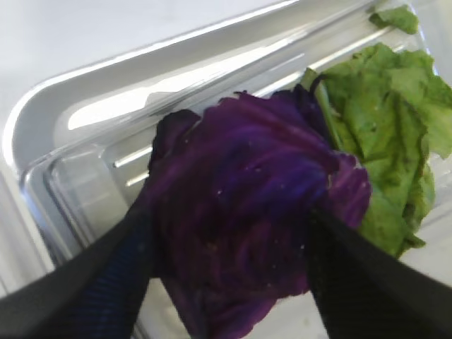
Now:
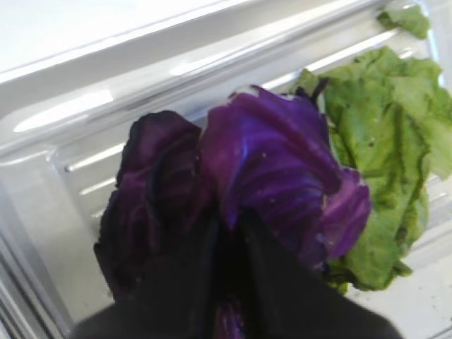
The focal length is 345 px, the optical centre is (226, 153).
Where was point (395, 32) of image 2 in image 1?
[387, 30]
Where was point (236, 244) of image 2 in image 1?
moved
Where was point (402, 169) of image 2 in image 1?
[403, 150]
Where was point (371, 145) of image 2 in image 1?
[374, 130]
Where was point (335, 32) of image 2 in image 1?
[334, 35]
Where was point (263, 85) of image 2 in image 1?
[274, 83]
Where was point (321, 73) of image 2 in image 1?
[324, 70]
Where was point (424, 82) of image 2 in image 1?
[418, 72]
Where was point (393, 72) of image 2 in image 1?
[388, 65]
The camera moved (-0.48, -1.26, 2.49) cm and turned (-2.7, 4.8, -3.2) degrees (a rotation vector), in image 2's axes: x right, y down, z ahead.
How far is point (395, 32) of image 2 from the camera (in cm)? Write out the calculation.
Match in image 1: (387, 30)
Lens distortion: small
Corrected for the turn = (387, 30) rotated by (2.7, -4.8, 3.2) degrees = (362, 24)
Disparity in x = 362 - 395 = -33 px
Pixels from centre = 362 - 226 = 136 px
Depth = (focal length · move right - pixels from centre · move ahead) / disparity = (345 · (-0.48) - 136 · 2.49) / (-33) = (-165.6 - 338.64) / (-33) = -504.24 / (-33) = 15.3 cm
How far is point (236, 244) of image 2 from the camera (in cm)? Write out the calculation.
Match in image 1: it moved, so can't triangulate
Depth by eye ≈ 10.1 cm
